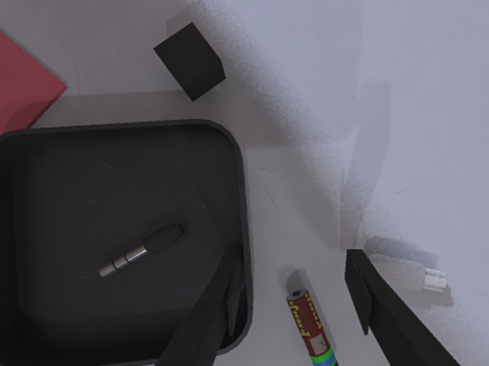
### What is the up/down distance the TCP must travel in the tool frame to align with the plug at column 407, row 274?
down by 0.9 centimetres

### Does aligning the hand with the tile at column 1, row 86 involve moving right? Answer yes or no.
no

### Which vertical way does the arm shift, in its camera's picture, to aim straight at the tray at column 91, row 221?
up

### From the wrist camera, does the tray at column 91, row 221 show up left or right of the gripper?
left

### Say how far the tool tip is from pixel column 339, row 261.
about 3.5 centimetres

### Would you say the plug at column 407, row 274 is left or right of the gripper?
right

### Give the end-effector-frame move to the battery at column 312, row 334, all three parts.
right by 1.1 centimetres, then down by 3.9 centimetres, then back by 1.3 centimetres

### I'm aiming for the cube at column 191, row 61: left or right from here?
left

